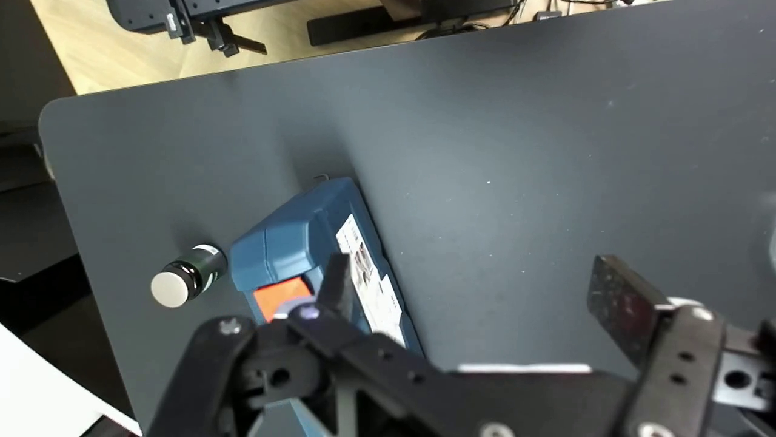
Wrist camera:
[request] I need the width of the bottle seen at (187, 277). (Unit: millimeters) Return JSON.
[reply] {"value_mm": 64}
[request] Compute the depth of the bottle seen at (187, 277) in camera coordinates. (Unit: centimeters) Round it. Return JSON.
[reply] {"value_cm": 65}
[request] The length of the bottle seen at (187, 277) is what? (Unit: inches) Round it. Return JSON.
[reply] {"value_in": 5}
